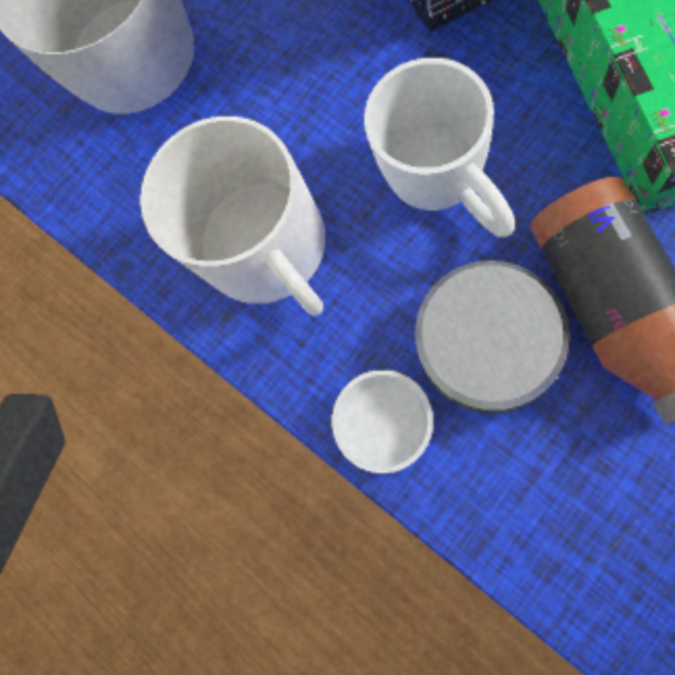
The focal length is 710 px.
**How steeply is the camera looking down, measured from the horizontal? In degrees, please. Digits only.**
75

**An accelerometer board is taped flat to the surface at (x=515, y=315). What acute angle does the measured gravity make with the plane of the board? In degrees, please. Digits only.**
90

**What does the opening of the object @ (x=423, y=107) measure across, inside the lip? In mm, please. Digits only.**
65

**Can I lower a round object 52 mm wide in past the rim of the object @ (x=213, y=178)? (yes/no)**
yes

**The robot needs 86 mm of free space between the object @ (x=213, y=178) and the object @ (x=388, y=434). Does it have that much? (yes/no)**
no

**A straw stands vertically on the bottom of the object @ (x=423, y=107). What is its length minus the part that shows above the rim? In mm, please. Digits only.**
68

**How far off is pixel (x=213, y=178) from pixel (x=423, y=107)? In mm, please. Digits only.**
140

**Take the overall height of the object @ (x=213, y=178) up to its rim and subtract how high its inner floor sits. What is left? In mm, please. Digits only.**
85

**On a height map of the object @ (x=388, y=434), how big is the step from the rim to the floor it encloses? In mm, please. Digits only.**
16

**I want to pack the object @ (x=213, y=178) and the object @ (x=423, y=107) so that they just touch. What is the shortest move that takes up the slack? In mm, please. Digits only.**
44

